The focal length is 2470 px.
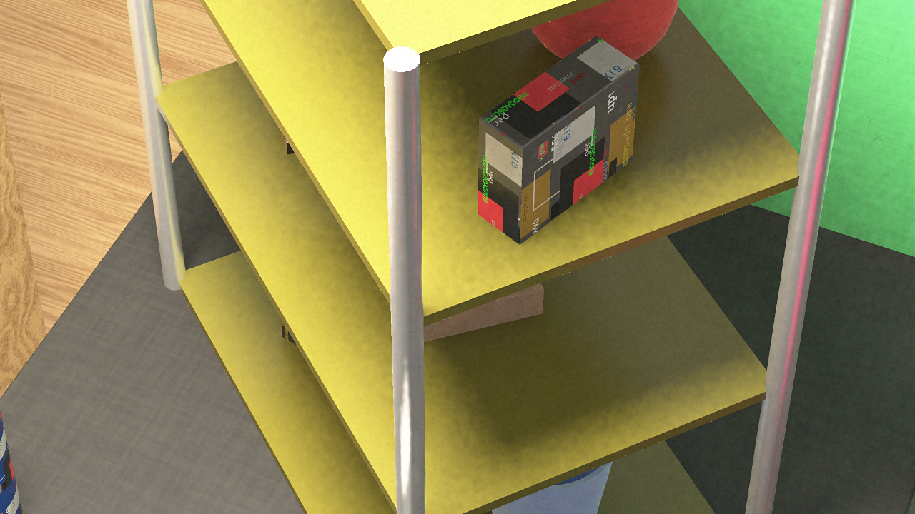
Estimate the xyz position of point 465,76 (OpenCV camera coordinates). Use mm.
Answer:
(4, -97, 1323)

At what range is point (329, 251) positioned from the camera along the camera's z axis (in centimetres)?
147.8

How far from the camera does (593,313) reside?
1445 millimetres

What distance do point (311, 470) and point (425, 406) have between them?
21.3 centimetres

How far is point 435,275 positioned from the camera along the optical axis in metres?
1.228

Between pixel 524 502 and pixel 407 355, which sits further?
pixel 524 502

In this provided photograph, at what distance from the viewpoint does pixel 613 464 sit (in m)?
1.594

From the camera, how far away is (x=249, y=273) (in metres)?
1.703

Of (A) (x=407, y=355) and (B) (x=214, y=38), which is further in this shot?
(B) (x=214, y=38)

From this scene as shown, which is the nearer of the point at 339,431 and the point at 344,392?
the point at 344,392

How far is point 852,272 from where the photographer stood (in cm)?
171.5

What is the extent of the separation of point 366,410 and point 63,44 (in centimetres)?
181.3

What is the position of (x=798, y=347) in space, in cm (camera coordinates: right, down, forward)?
(19.0, 5.0, 137.6)

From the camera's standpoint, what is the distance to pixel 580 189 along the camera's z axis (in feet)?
4.120

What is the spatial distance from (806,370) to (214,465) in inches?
15.77

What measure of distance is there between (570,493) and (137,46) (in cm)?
38.5

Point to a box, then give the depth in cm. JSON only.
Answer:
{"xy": [557, 138], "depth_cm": 120.8}

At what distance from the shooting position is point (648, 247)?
1.480 metres
